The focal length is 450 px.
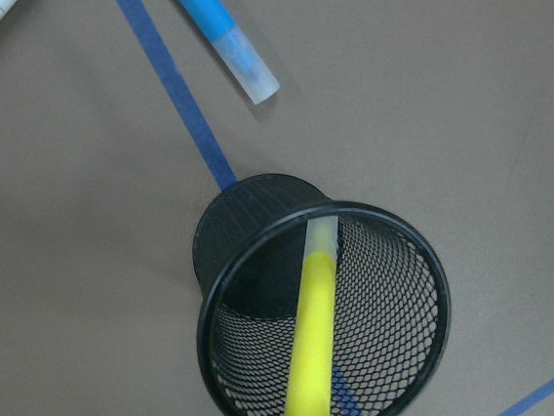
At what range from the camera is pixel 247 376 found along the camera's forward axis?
0.615 ft

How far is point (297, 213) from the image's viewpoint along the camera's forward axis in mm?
147

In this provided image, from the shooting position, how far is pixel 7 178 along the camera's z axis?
20.7 cm

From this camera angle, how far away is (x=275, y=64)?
22.5 centimetres

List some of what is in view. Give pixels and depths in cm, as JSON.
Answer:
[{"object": "yellow pen", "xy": [312, 338], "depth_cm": 15.8}]

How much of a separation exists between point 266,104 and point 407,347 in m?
0.131

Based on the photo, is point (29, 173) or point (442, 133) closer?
point (29, 173)

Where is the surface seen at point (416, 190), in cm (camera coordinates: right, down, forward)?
(7.9, -1.0, 25.7)

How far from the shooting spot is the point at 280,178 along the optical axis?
0.757 feet

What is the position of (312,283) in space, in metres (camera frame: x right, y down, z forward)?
(0.014, 0.029, 0.177)

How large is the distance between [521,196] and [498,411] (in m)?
0.145

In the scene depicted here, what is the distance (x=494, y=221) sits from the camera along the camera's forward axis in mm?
272

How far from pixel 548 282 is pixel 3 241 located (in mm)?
314

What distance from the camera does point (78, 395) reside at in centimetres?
23.6

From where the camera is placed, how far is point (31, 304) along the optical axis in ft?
0.726

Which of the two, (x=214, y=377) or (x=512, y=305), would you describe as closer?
(x=214, y=377)

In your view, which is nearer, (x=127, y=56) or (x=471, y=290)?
(x=127, y=56)

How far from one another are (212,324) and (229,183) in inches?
3.93
